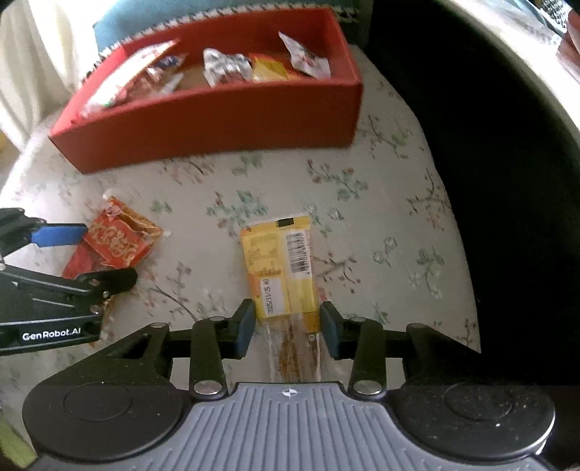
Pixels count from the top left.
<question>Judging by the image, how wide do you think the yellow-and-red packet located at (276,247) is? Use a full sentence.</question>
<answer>To fit around the yellow-and-red packet located at (276,247), the fingers should spread 0.035 m.</answer>
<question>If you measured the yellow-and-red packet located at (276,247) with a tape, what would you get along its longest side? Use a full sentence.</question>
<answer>The real-world length of the yellow-and-red packet located at (276,247) comes to approximately 0.053 m.</answer>
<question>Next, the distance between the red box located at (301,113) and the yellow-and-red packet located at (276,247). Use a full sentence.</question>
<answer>A string stretched from the red box located at (301,113) to the yellow-and-red packet located at (276,247) would measure 0.103 m.</answer>
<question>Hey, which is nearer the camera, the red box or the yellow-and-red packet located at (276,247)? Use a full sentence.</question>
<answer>Comparing the red box with the yellow-and-red packet located at (276,247), the nearer to the camera is the yellow-and-red packet.</answer>
